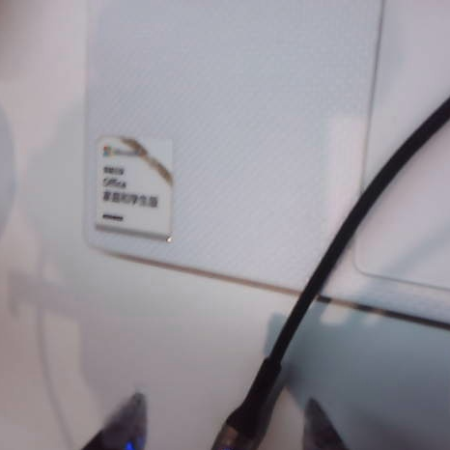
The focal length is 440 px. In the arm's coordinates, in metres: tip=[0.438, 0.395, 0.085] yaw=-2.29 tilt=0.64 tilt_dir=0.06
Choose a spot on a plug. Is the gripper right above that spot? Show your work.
Plug: pixel (240, 435)
Spot straight below the gripper: (286, 352)
Offset right in the picture ≈ -0.012 m
Offset up in the picture ≈ -0.026 m
Picture right, in the arm's axes = (cos(yaw), sin(yaw)) = (cos(-2.29), sin(-2.29)) = (-0.659, -0.752)
Picture up, in the arm's axes = (-sin(yaw), cos(yaw)) = (0.752, -0.659)
Move = offset right × picture right + offset up × picture up = -0.012 × (-0.659, -0.752) + (-0.026) × (0.752, -0.659) = (-0.012, 0.026) m
Goal = tip + move = (0.438, 0.395) + (-0.012, 0.026) = (0.426, 0.421) m
Length of the move = √((-0.012)² + 0.026²) = 0.029 m
Lined up (within 0.02 m)? 0.029 ≥ 0.02, so no
